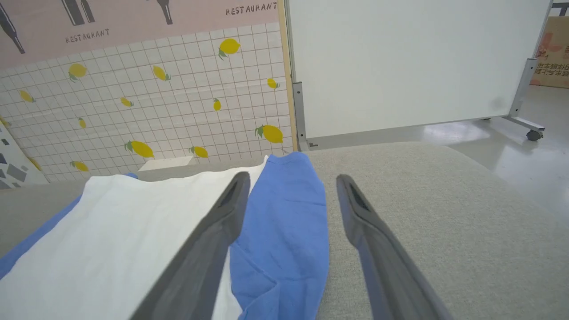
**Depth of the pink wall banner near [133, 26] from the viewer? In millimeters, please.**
732

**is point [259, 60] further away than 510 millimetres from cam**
Yes.

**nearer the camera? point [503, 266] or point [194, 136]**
point [503, 266]

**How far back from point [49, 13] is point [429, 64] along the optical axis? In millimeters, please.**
293

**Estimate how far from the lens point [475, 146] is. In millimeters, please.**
1041

